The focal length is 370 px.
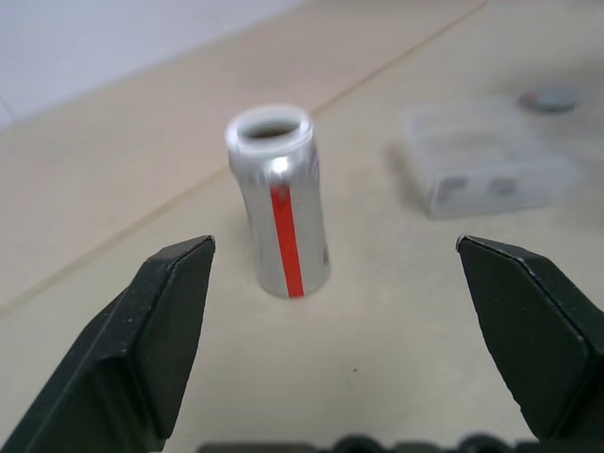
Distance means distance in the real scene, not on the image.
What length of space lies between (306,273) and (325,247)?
0.020 m

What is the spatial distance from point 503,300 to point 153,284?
0.242ft

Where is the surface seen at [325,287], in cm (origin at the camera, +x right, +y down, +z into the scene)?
(1.5, 3.8, 23.8)

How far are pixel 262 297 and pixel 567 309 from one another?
0.623ft

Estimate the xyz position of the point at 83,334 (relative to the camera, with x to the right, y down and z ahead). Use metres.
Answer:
(-0.037, 0.018, 0.063)

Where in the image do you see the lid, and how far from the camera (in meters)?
[549,98], 0.370 meters

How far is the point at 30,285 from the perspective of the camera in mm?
270

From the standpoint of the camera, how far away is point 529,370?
0.237 ft

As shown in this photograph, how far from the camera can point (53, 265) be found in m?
0.282

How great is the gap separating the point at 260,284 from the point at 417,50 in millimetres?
429

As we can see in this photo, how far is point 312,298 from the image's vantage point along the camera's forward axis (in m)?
0.233

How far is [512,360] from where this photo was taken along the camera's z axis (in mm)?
78

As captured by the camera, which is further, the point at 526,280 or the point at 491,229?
the point at 491,229

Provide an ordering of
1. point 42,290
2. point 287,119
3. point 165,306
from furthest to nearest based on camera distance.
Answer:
point 42,290 > point 287,119 > point 165,306

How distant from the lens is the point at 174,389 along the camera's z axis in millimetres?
71

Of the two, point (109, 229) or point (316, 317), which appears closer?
point (316, 317)

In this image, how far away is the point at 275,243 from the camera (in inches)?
8.14

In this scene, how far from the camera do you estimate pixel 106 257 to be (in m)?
0.282
